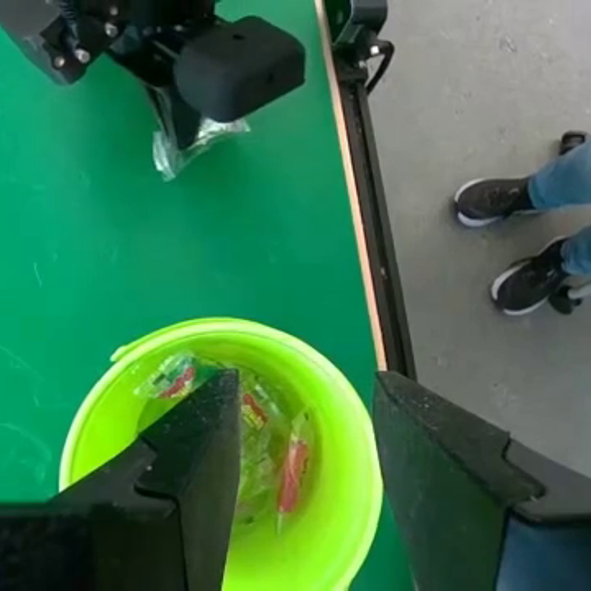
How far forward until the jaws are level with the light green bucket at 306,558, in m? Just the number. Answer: 0.111
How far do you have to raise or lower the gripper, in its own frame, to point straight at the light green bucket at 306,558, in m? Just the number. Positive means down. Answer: 0.159
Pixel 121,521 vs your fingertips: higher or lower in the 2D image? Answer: lower
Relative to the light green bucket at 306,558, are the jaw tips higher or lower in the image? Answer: higher
